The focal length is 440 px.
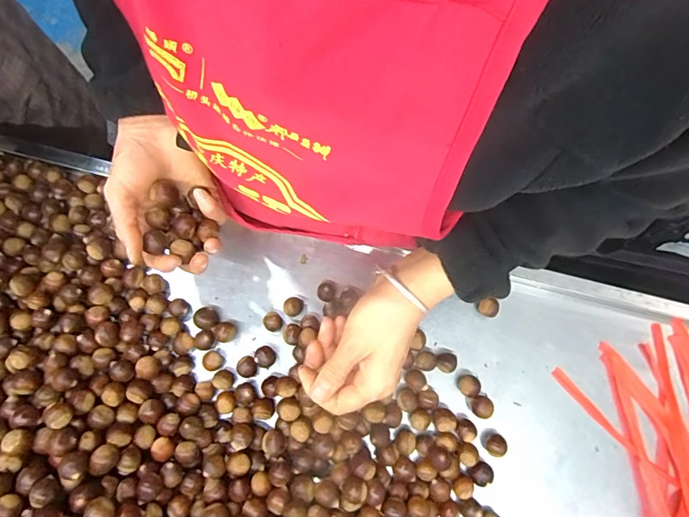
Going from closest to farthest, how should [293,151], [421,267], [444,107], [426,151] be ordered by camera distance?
[444,107] → [426,151] → [293,151] → [421,267]

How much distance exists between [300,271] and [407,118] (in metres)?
0.330

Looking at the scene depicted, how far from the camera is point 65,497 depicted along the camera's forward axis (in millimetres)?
381

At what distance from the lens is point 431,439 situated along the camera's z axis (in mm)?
457

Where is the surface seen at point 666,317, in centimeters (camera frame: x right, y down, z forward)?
(36.8, 6.7, 50.8)

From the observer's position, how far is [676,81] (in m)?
0.162

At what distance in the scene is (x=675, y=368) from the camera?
497 millimetres

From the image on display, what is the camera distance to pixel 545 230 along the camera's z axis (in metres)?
0.314

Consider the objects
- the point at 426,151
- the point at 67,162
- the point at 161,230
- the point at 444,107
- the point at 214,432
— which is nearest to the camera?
the point at 444,107

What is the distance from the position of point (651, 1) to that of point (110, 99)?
380 mm

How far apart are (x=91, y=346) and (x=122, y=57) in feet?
0.932

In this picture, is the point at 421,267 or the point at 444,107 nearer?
the point at 444,107

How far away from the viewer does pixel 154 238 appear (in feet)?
1.261

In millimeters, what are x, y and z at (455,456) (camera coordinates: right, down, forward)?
(112, 201, 445)

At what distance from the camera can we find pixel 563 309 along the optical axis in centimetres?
51.1

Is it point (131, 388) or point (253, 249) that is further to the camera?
point (253, 249)

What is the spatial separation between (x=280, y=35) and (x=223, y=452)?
40.5cm

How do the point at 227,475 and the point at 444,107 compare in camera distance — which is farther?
the point at 227,475

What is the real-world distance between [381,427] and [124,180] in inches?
13.34

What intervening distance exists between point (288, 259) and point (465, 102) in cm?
35.1

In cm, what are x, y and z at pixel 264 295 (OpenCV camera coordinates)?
(-9.2, 4.2, 49.2)

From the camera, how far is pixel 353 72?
180mm

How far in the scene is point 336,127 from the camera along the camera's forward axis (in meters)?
0.211
